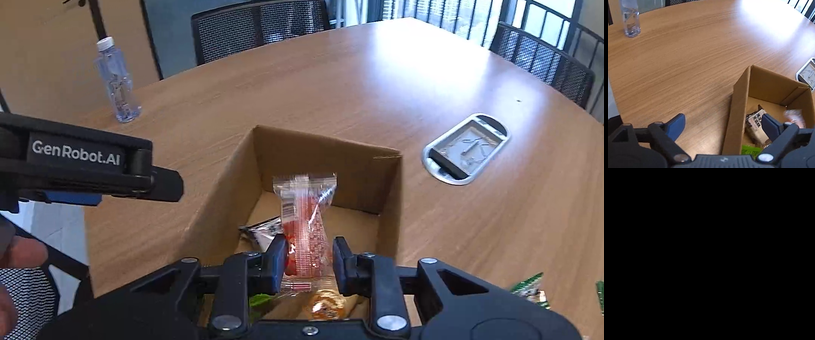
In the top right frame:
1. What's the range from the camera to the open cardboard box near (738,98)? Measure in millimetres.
251 millimetres.
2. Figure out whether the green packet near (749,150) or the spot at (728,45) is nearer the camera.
The green packet near (749,150).
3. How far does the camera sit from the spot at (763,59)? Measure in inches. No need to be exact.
17 inches.
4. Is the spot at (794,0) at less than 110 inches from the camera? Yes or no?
Yes.
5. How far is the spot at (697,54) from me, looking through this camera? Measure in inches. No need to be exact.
16 inches.
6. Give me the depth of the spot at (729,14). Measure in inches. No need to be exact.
22 inches.
